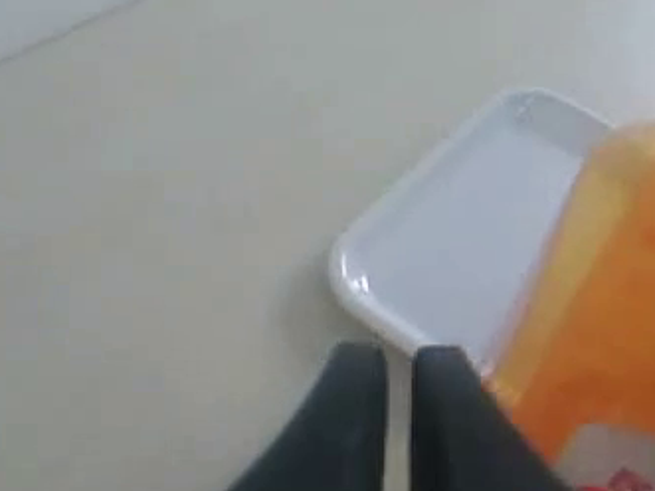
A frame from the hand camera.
dist the point at (594,46) to the point at (214,442)?
[a] 32.9 centimeters [b] 58.1 centimeters [c] 181.0 centimeters [d] 102.6 centimeters
-> a
Can you tell if the point at (297,52) is more than 70 centimeters away from the camera?
[a] No [b] Yes
-> a
From this vantage point, how far off is the point at (280,200)?
[a] 86.4 centimeters [b] 178.1 centimeters [c] 41.9 centimeters
-> c
need distance the point at (38,422) to the point at (297,52)
[a] 11.2 centimeters [b] 23.8 centimeters
-> b
Compute the depth of the point at (594,46) in camera coordinates.
[a] 121.4 centimeters [b] 80.8 centimeters [c] 35.9 centimeters [d] 53.8 centimeters
-> d
